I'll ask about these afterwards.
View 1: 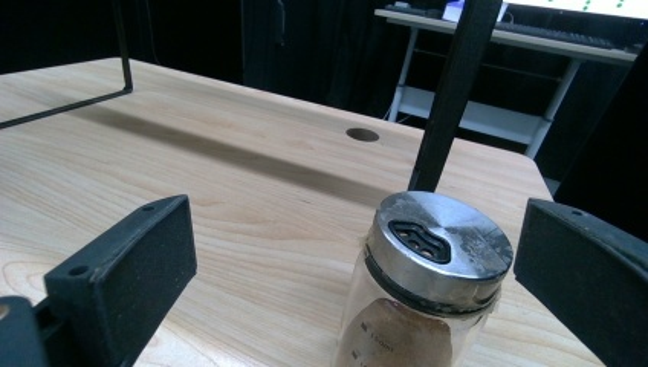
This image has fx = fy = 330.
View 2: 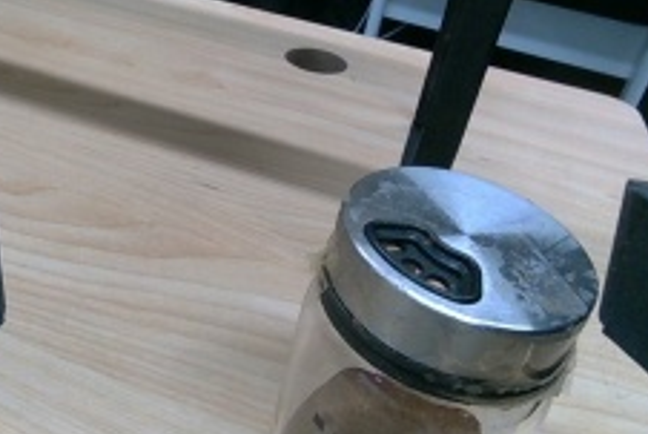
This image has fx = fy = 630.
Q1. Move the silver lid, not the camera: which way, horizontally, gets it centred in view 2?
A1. left

